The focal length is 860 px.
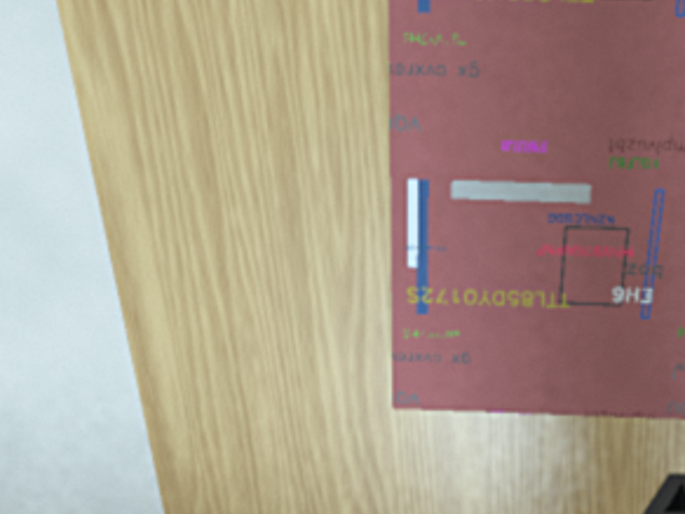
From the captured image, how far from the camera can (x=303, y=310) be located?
1.054ft

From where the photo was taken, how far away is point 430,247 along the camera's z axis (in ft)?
0.929

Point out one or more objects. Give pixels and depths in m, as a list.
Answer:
- book [594, 120]: 0.257 m

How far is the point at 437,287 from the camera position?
0.289 metres

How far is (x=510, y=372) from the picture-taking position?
0.298m

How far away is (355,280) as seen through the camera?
0.313 meters

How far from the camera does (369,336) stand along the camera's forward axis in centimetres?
32.1

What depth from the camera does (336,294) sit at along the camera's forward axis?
0.316m
